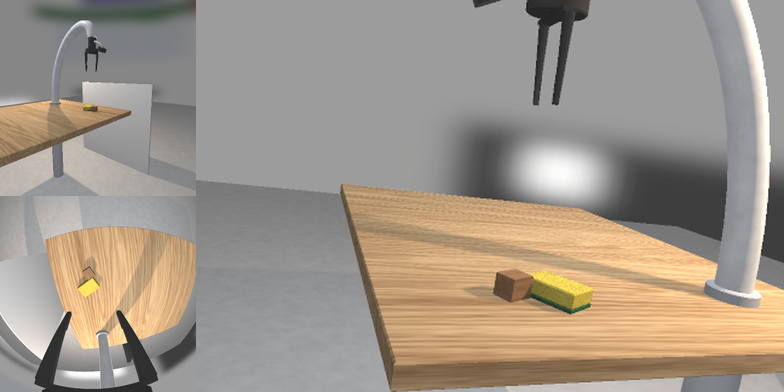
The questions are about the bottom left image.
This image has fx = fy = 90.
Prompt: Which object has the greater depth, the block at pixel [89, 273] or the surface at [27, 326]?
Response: The surface at [27, 326]

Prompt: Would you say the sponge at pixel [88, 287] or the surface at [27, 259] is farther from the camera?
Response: The surface at [27, 259]

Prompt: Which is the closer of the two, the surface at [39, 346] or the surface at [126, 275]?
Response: The surface at [126, 275]

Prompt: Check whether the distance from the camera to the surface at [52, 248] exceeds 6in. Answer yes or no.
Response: Yes

